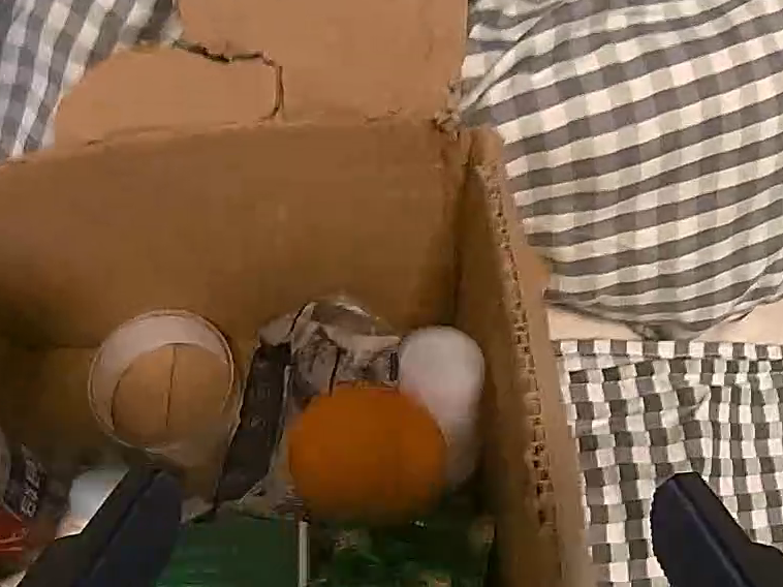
If you stood in front of the camera, facing it, which way, left or right, would you turn your head to look straight at the cardboard box at (249, 174)?
right
Say someone nudges the cardboard box at (249, 174) straight toward the middle of the picture. Would it slide left or right?
right
